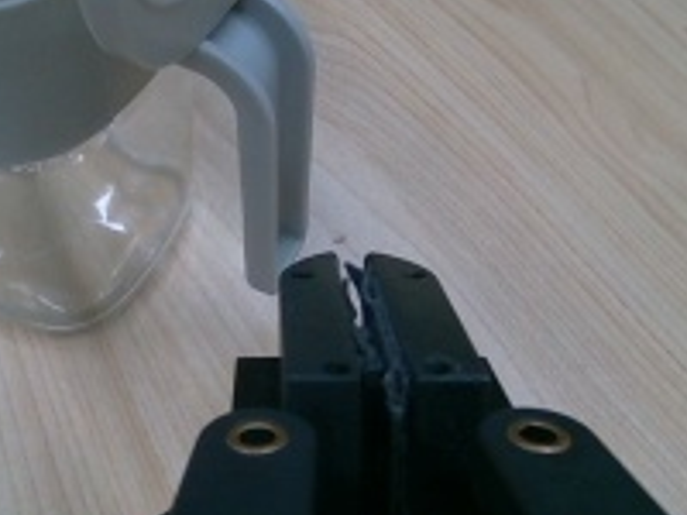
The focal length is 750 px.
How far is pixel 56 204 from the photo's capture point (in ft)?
0.715

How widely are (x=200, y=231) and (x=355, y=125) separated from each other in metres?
0.068

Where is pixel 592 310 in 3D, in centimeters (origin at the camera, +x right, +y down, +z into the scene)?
(7.3, 1.6, 22.5)

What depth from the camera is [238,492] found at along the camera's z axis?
2.46 inches

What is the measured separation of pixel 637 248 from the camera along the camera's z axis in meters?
0.242

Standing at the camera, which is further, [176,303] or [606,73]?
[606,73]

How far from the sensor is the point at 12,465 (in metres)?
0.174

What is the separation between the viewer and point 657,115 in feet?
0.920

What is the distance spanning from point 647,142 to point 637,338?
83mm

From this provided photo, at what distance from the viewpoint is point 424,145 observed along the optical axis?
0.254 meters

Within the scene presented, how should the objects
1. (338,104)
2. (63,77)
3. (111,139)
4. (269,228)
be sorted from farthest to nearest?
(338,104), (111,139), (269,228), (63,77)

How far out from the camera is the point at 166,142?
238 mm

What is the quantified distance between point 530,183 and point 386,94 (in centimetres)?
5.9

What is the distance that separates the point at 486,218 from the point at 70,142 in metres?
0.139

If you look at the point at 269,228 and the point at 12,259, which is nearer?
the point at 269,228

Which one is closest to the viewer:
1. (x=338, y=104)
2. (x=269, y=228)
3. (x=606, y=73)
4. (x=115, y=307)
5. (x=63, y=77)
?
(x=63, y=77)

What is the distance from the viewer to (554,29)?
0.301 m

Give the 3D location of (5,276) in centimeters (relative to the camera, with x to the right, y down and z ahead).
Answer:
(-9.5, 0.5, 20.2)

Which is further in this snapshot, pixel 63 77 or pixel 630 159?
pixel 630 159

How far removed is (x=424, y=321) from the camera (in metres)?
0.091

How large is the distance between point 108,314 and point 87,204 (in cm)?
3.9

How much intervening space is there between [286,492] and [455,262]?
0.171m

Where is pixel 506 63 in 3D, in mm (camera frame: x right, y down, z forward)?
(60, -72, 284)
